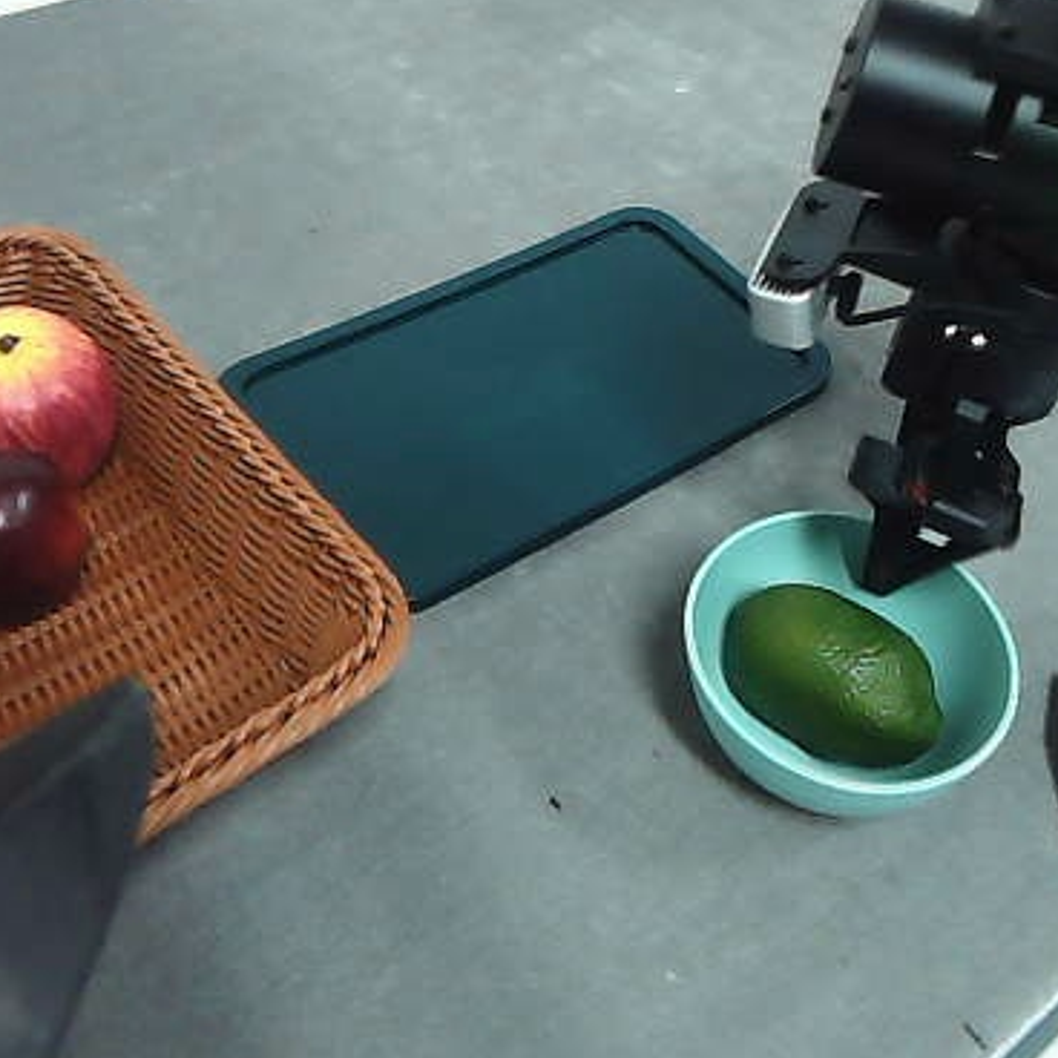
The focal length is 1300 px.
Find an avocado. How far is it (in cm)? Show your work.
Position in the image: (823, 668)
Edges: (729, 627), (937, 731)
Size in the image = √((937 − 729)² + (731 − 627)²) = 233 px
Real size ≈ 8.3 cm
Distance from the camera = focal length × real size / size in the image = 1300 × 8.3 / 233 = 46.3 cm
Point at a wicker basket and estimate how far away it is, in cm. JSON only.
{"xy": [234, 593], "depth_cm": 51.2}
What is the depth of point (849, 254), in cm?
43.8
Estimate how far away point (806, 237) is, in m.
0.445
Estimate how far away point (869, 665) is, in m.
0.473
